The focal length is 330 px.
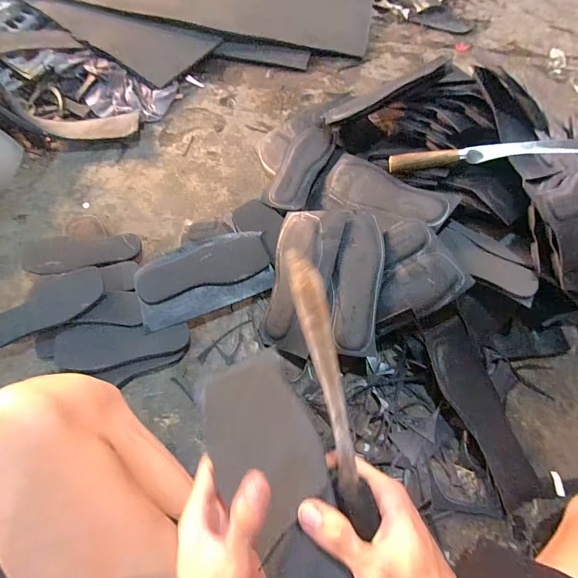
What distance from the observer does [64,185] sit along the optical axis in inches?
31.86

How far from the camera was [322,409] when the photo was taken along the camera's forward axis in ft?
2.02

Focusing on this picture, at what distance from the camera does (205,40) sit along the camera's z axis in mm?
1097

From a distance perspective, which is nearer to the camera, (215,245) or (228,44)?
(215,245)

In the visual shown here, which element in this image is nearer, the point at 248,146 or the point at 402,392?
the point at 402,392

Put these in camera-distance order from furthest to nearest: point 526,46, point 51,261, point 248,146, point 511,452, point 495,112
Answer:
1. point 526,46
2. point 248,146
3. point 51,261
4. point 495,112
5. point 511,452

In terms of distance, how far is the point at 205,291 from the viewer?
26.16 inches

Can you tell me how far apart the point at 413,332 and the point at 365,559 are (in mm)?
424

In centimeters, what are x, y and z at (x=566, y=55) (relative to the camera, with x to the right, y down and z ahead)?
(83.8, -70.5, 100.6)

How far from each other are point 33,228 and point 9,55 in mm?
542

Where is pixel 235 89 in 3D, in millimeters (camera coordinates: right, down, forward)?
(-158, -586, 979)

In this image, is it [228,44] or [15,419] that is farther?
[228,44]

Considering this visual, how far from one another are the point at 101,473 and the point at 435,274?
552 millimetres

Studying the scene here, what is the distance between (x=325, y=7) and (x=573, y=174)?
3.406 ft

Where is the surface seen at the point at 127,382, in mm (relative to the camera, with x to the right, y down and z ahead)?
(-300, 174, 618)

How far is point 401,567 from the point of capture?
234mm

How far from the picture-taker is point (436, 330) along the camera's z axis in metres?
0.60

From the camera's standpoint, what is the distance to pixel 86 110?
3.024 ft

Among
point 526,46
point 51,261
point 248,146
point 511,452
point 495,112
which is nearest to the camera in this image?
point 511,452

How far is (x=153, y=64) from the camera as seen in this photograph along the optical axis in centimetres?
102.1

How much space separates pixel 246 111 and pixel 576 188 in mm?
789

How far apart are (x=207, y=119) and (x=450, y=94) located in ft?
2.00

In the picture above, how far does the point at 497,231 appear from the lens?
24.28 inches
